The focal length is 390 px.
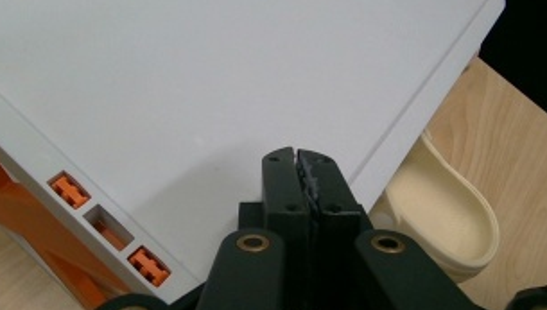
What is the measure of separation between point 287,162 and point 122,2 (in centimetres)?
8.4

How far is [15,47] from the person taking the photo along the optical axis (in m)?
0.110

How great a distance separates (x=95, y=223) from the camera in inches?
3.79

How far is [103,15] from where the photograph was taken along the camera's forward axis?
12.7cm

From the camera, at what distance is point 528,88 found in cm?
53.3

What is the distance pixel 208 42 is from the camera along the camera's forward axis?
0.449 feet

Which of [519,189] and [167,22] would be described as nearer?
[167,22]

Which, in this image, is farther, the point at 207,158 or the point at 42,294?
the point at 42,294

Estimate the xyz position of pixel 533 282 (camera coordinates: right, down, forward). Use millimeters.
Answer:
(236, 116, 355)

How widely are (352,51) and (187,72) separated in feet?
0.230

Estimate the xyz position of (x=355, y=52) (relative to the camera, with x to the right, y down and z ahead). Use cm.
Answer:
(3.3, -4.1, 16.0)

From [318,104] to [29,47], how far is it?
0.302 feet

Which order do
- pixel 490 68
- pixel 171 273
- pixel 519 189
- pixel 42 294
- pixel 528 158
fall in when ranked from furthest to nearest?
pixel 490 68
pixel 528 158
pixel 519 189
pixel 42 294
pixel 171 273

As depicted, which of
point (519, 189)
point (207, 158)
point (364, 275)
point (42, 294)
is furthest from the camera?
point (519, 189)

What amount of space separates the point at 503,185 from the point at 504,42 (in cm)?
22.2

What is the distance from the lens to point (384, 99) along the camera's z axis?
0.152m

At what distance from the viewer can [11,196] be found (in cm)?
13.4

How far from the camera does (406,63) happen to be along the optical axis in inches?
6.57

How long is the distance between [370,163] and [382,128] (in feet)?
0.064

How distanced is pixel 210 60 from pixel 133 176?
0.169ft

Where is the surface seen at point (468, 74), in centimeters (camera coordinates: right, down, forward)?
(23.9, -9.8, 49.3)

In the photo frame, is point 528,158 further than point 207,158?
Yes

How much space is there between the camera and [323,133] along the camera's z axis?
5.26 inches
